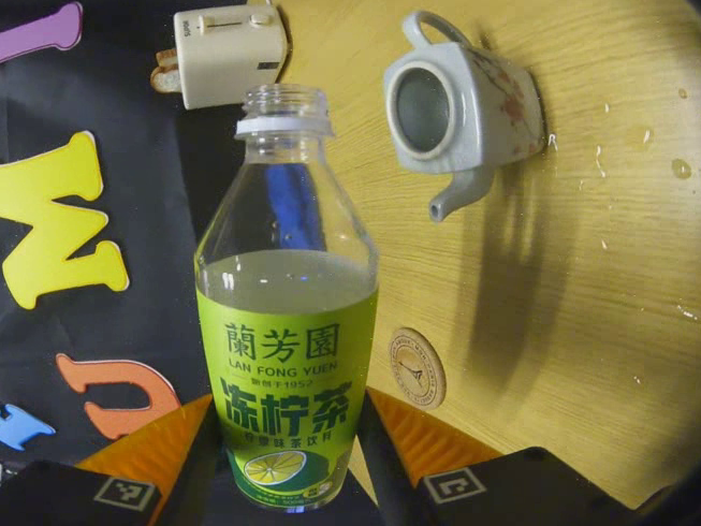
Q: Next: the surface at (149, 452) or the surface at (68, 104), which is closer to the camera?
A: surface at (149, 452)
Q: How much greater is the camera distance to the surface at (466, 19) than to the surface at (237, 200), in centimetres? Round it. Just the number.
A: 6
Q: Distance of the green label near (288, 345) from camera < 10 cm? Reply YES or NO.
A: YES
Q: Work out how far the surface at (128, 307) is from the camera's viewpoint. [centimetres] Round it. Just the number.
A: 52
